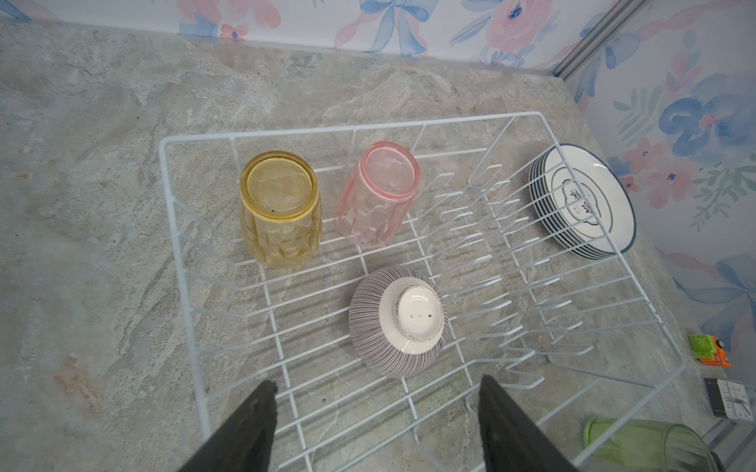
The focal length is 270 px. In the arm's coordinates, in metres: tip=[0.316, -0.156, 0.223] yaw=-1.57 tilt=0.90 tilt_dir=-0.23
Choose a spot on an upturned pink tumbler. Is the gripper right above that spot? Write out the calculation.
Upturned pink tumbler: pixel (376, 192)
Spot straight below the gripper: (313, 373)
Gap right in the picture ≈ 0.035 m
Gap up in the picture ≈ 0.146 m
Picture right, in the arm's axes = (cos(yaw), sin(yaw)) = (cos(-1.57), sin(-1.57)) = (0.001, -1.000)
Picture up, in the arm's axes = (-sin(yaw), cos(yaw)) = (1.000, 0.001)
Move = gap right · picture right + gap up · picture up = 0.035 · (0.001, -1.000) + 0.146 · (1.000, 0.001) = (0.146, -0.035) m
New position = tip + move = (0.316, -0.156) + (0.146, -0.035) = (0.462, -0.191) m
Distance to move = √(0.146² + (-0.035)²) = 0.150 m
Lined up (within 0.02 m)? 0.150 ≥ 0.02, so no
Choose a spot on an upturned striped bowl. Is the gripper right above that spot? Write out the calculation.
Upturned striped bowl: pixel (399, 323)
Spot straight below the gripper: (313, 373)
Gap right in the picture ≈ 0.065 m
Gap up in the picture ≈ 0.040 m
Picture right, in the arm's axes = (cos(yaw), sin(yaw)) = (cos(-1.57), sin(-1.57)) = (0.001, -1.000)
Picture up, in the arm's axes = (-sin(yaw), cos(yaw)) = (1.000, 0.001)
Move = gap right · picture right + gap up · picture up = 0.065 · (0.001, -1.000) + 0.040 · (1.000, 0.001) = (0.040, -0.065) m
New position = tip + move = (0.316, -0.156) + (0.040, -0.065) = (0.356, -0.221) m
Distance to move = √(0.040² + (-0.065)²) = 0.076 m
Lined up (within 0.02 m)? 0.076 ≥ 0.02, so no
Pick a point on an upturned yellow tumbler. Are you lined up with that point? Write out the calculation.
Upturned yellow tumbler: pixel (281, 209)
Spot straight below the gripper: (313, 373)
Gap right in the picture ≈ -0.046 m
Gap up in the picture ≈ 0.115 m
Picture right, in the arm's axes = (cos(yaw), sin(yaw)) = (cos(-1.57), sin(-1.57)) = (0.001, -1.000)
Picture up, in the arm's axes = (-sin(yaw), cos(yaw)) = (1.000, 0.001)
Move = gap right · picture right + gap up · picture up = -0.046 · (0.001, -1.000) + 0.115 · (1.000, 0.001) = (0.115, 0.046) m
New position = tip + move = (0.316, -0.156) + (0.115, 0.046) = (0.431, -0.110) m
Distance to move = √(0.115² + 0.046²) = 0.124 m
Lined up (within 0.02 m)? 0.124 ≥ 0.02, so no
